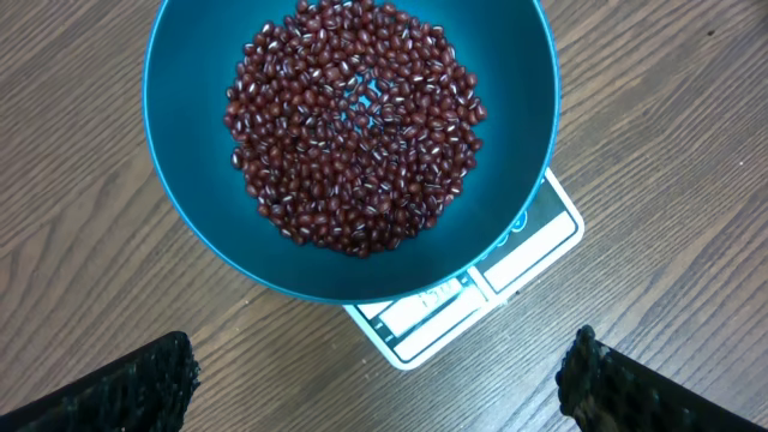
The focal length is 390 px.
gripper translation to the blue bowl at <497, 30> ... 5.3 cm right / 7.1 cm up / 13.1 cm forward
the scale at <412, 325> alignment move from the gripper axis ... 1.7 cm right / 9.7 cm down
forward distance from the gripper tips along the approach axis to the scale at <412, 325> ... 12.0 cm
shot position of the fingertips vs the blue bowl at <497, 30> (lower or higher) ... lower
